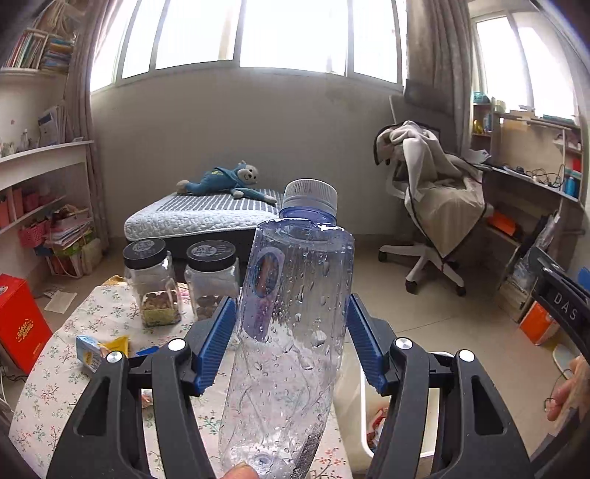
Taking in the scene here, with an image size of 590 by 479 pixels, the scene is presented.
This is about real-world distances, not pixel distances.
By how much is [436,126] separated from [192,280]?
1.456 m

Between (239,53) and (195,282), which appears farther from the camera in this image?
(239,53)

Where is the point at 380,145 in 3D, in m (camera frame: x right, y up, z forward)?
(0.450, 0.491, 0.998)

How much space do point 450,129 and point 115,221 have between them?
86.13 inches

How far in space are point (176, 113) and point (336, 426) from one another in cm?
138.4

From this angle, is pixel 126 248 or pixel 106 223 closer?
pixel 126 248

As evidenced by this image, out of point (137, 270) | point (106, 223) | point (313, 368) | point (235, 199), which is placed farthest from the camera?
point (106, 223)

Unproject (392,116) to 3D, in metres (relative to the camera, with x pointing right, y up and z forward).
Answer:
(0.624, 0.781, 1.129)

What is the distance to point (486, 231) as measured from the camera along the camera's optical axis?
1.119 meters

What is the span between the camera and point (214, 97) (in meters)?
0.970

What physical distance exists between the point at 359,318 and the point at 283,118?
1.207 m

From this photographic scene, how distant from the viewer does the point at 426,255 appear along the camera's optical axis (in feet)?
3.585

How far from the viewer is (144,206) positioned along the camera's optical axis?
1.137m

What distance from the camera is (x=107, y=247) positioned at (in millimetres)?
1102

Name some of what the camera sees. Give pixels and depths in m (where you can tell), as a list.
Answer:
- small blue carton [88,353]
- yellow wrapper [116,344]: 0.305 m
- clear plastic bottle [291,324]
- counter [55,386]

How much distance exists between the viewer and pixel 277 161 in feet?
3.841

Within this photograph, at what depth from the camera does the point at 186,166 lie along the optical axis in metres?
1.097

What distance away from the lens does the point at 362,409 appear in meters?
0.266
